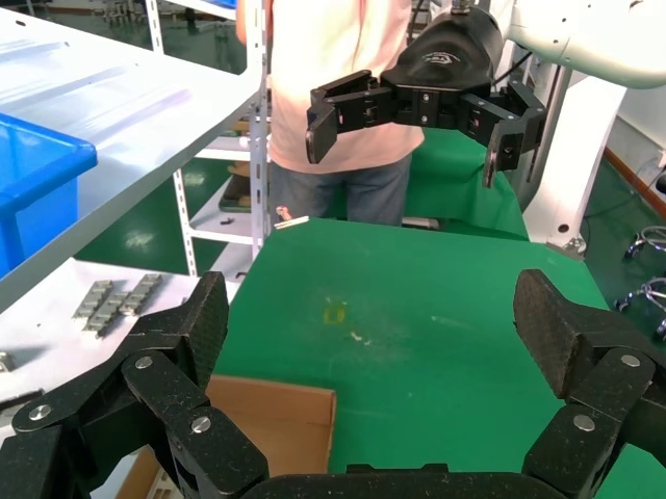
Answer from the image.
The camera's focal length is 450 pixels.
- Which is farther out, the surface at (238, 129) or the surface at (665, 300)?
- the surface at (665, 300)
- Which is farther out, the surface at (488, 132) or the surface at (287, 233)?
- the surface at (287, 233)
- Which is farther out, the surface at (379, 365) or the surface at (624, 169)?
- the surface at (624, 169)
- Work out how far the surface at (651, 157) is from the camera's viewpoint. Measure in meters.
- ~2.89 m
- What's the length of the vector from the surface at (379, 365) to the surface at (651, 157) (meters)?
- ~3.13 m
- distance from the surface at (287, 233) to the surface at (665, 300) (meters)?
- ~1.99 m
